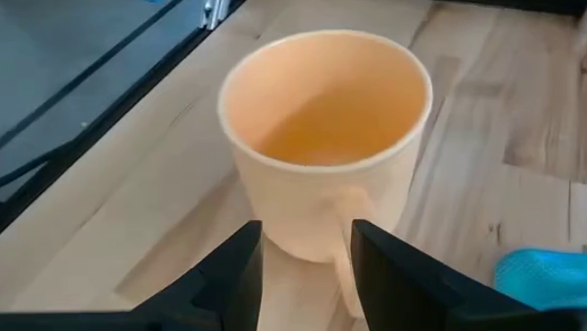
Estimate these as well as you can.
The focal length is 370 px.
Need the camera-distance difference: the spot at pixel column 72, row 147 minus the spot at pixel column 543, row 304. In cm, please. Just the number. 11.5
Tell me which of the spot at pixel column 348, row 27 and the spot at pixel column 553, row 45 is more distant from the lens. spot at pixel column 348, row 27
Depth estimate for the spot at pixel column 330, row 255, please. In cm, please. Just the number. 17.8
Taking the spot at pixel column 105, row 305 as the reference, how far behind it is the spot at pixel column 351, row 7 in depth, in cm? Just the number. 17.5
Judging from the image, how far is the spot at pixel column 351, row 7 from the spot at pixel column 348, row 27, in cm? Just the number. 3.7
